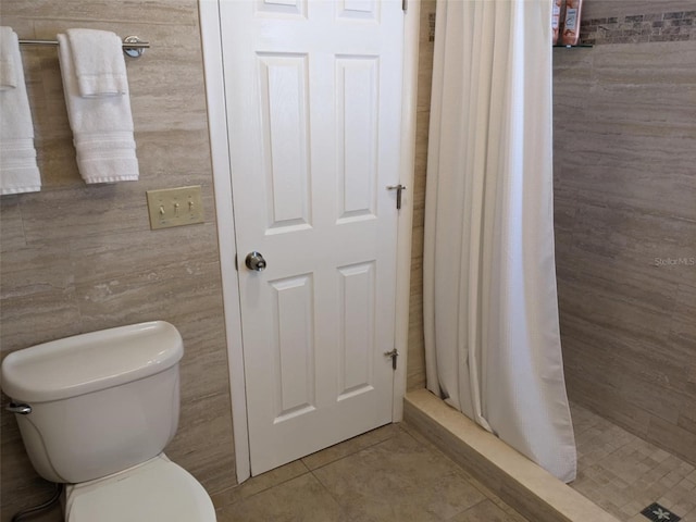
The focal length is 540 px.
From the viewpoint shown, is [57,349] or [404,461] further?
[404,461]

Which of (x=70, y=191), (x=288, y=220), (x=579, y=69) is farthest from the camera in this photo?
(x=579, y=69)

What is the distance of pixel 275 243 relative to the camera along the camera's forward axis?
1.88 metres

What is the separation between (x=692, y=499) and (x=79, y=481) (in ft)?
6.64

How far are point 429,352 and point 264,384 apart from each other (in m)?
0.76

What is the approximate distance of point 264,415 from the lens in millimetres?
2039

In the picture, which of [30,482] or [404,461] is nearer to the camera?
[30,482]

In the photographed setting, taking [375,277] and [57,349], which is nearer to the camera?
[57,349]

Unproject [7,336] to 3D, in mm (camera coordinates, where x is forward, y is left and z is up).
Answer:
(1478, 928, -206)

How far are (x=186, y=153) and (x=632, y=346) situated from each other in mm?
1907

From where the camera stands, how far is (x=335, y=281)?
2.06 m

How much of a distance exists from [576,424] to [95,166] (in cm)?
215

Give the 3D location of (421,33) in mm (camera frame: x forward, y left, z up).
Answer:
(2004, -271, 841)

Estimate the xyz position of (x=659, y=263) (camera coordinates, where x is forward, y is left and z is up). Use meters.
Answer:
(2.11, -1.21, -0.01)

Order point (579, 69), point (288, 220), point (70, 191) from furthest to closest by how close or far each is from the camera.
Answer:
point (579, 69) > point (288, 220) > point (70, 191)

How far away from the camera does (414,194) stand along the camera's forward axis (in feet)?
7.16

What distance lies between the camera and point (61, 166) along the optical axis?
145cm

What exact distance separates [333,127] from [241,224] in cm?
46

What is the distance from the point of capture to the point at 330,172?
1925mm

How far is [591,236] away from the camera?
234cm

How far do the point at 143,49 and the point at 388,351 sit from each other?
1467mm

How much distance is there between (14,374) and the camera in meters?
1.39

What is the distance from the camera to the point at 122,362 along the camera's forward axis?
1.47m
